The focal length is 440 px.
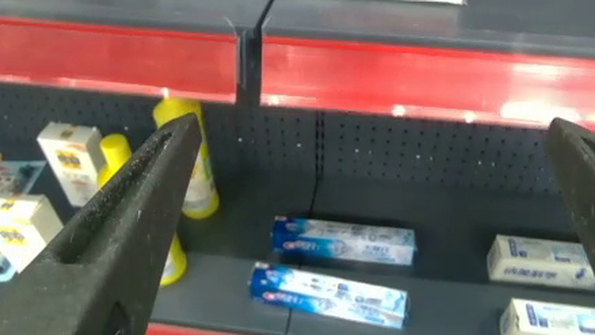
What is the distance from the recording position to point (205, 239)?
66.9cm

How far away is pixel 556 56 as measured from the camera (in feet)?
0.783

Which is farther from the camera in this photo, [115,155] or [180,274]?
[180,274]

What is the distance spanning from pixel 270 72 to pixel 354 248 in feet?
1.345

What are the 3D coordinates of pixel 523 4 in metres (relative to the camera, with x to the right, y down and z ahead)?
(0.151, -0.109, 0.279)

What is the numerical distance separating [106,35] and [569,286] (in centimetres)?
63.0

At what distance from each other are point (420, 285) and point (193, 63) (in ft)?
1.513

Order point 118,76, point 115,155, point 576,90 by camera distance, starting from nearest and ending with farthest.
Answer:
1. point 576,90
2. point 118,76
3. point 115,155

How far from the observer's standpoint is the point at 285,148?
29.19 inches

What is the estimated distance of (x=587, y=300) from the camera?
568 mm

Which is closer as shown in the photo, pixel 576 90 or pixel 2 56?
pixel 576 90

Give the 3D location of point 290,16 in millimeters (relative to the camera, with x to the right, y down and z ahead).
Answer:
(-3, -93, 273)

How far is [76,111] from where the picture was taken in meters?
0.775

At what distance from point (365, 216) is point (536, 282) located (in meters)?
0.260

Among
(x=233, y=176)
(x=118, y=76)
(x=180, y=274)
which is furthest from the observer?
(x=233, y=176)

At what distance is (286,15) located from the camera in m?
0.274

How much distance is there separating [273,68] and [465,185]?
56.5cm

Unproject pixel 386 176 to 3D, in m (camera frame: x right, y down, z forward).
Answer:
(0.156, 0.016, 0.754)

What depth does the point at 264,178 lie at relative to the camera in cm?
74.4

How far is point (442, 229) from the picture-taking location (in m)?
0.666

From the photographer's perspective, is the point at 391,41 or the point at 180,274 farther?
the point at 180,274

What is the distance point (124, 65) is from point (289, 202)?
449mm

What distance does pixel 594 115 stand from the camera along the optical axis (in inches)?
9.52
